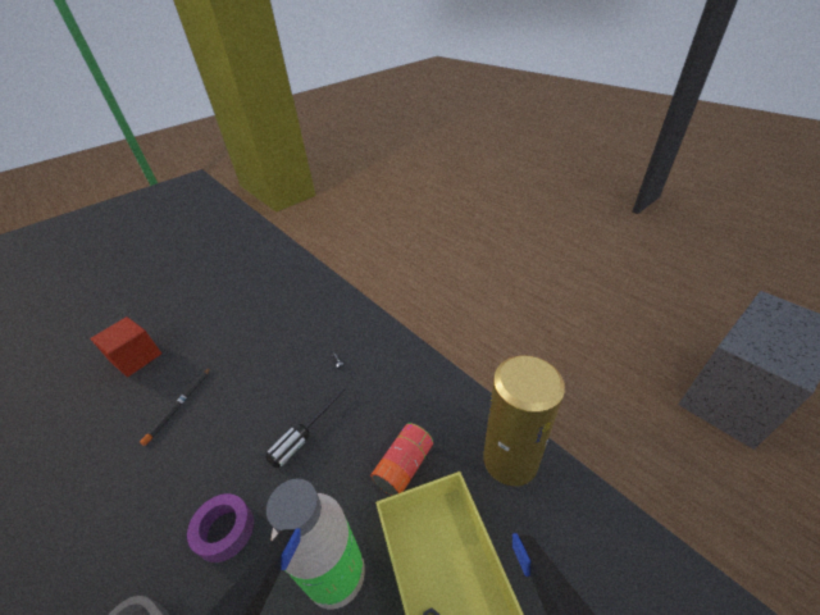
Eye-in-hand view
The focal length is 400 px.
How far must you still advance to be level with point (x=223, y=408) (centimetres)? Reply in plain English. Approx. 33.7 centimetres.
How far must you still advance to be level with the can at (x=520, y=418) (centimetres)? Reply in plain English. Approx. 17.4 centimetres.
How far must you still advance to be level with the screwdriver at (x=294, y=438) (centimetres)? Reply in plain English. Approx. 28.2 centimetres.
How far must you still advance to be level with the tray at (x=443, y=552) (centimetres)? Reply in plain English. Approx. 21.5 centimetres.
How far must you still advance to be level with the battery at (x=402, y=459) (centimetres)? Reply in plain English. Approx. 24.6 centimetres.
